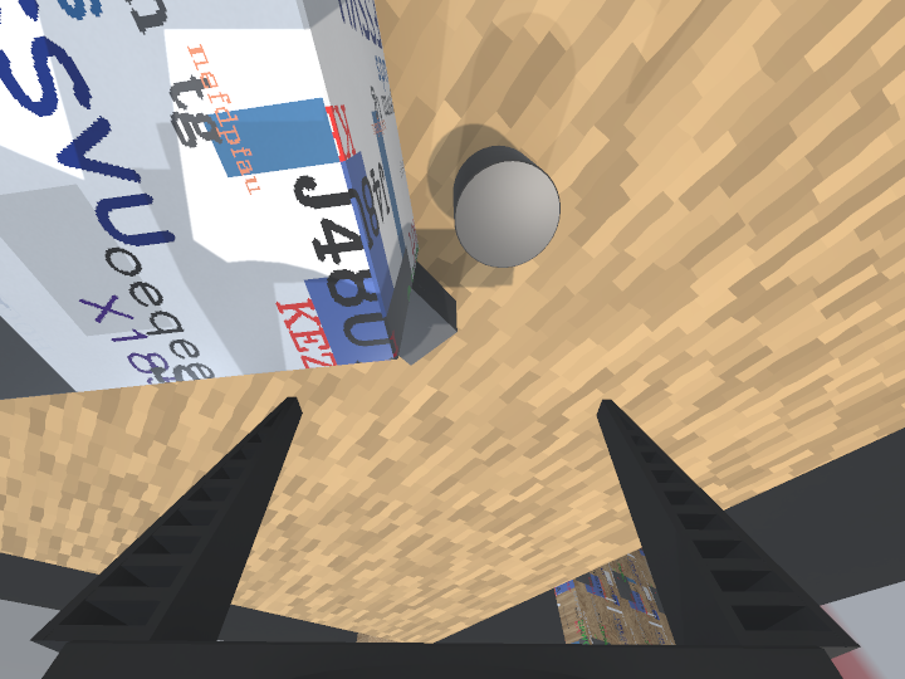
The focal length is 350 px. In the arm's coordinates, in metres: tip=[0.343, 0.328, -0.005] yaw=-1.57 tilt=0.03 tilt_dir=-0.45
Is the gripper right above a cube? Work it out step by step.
Cube: at (426, 317)
Where the gripper would land: (448, 292)
Offset right in the picture ~ -0.009 m
Offset up in the picture ~ 0.003 m
Picture right, in the arm's axes = (cos(yaw), sin(yaw)) = (cos(-1.57), sin(-1.57)) = (0.001, -1.000)
Picture up, in the arm's axes = (-sin(yaw), cos(yaw)) = (1.000, 0.001)
Move = offset right * picture right + offset up * picture up = -0.009 * (0.001, -1.000) + 0.003 * (1.000, 0.001) = (0.003, 0.009) m
Target = tip + move = (0.343, 0.328) + (0.003, 0.009) = (0.346, 0.337) m
Length of the move = sqrt(0.003**2 + 0.009**2) = 0.009 m
Lined up (within 0.02 m)? 0.009 < 0.02, so yes
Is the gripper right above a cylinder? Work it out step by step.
Cylinder: at (504, 208)
Where the gripper would land: (448, 292)
Offset right in the picture ~ 0.019 m
Offset up in the picture ~ 0.051 m
Picture right, in the arm's axes = (cos(yaw), sin(yaw)) = (cos(-1.57), sin(-1.57)) = (0.001, -1.000)
Picture up, in the arm's axes = (-sin(yaw), cos(yaw)) = (1.000, 0.001)
Move = offset right * picture right + offset up * picture up = 0.019 * (0.001, -1.000) + 0.051 * (1.000, 0.001) = (0.051, -0.019) m
Target = tip + move = (0.343, 0.328) + (0.051, -0.019) = (0.394, 0.309) m
Length of the move = sqrt(0.051**2 + (-0.019)**2) = 0.054 m
Lined up (within 0.02 m)? 0.054 >= 0.02, so no
